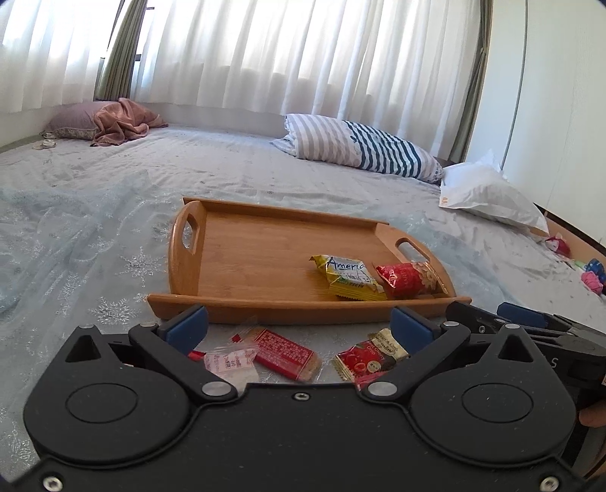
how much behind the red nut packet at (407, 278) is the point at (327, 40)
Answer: Roughly 109.0 centimetres
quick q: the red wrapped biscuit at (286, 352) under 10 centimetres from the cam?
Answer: No
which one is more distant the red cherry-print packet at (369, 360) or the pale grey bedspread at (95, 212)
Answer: The pale grey bedspread
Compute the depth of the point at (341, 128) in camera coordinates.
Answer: Roughly 134.6 centimetres
